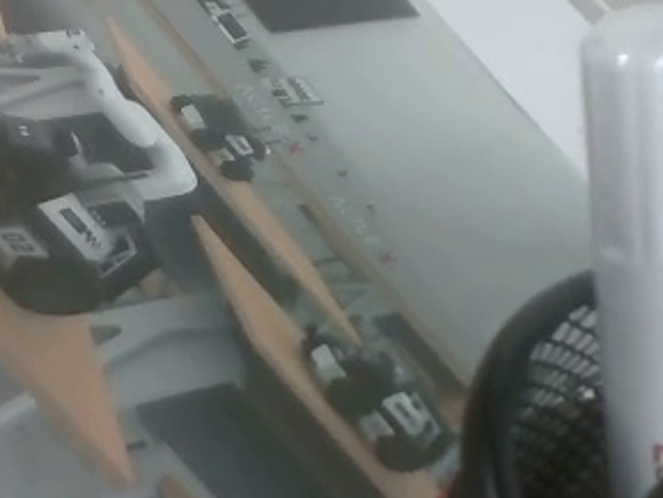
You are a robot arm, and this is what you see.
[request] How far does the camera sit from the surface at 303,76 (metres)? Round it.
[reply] 0.33 m
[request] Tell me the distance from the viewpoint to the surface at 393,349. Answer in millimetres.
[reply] 275 mm
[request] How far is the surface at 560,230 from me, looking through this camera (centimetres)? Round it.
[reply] 33 cm
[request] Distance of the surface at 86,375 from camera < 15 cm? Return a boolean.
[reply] False
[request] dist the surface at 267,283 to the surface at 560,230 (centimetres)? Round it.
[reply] 8 cm
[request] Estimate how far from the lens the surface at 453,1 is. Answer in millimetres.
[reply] 383 mm
